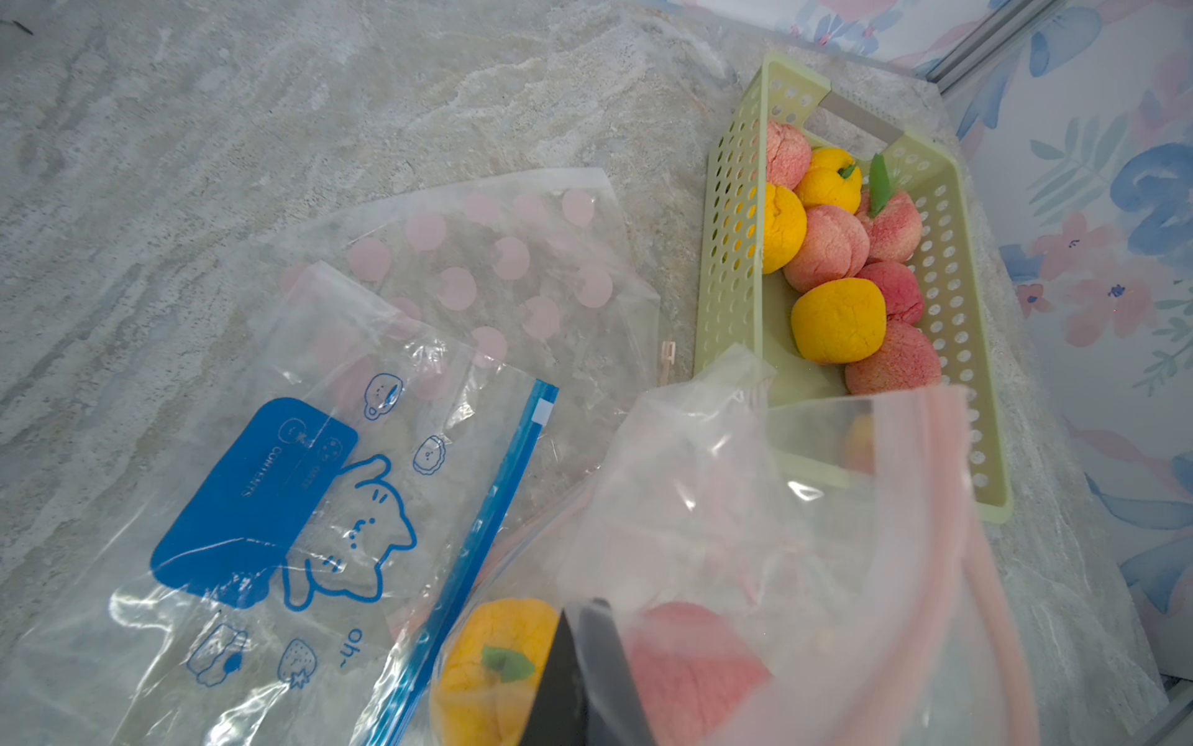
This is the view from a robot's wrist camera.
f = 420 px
Q: Give three numbers, x, y, z, in millimetres: the position of the pink peach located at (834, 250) relative to the camera, with axes x right, y down, z forward.
A: (195, -95, 330)
